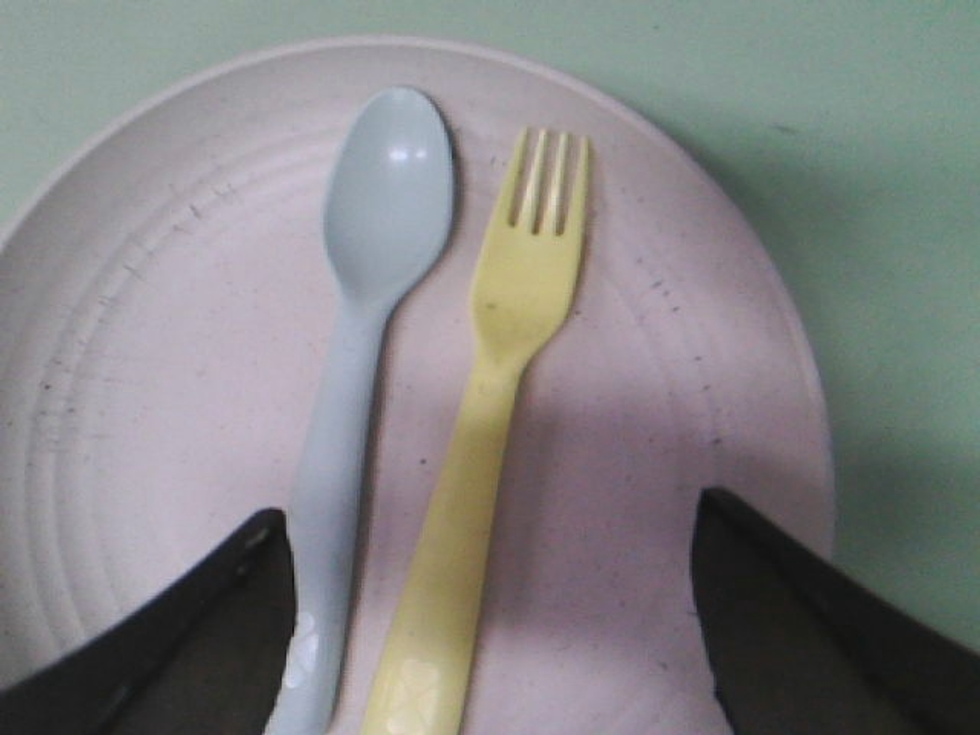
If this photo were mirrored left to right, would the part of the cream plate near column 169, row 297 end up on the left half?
no
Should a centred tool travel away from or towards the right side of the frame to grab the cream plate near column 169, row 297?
away from
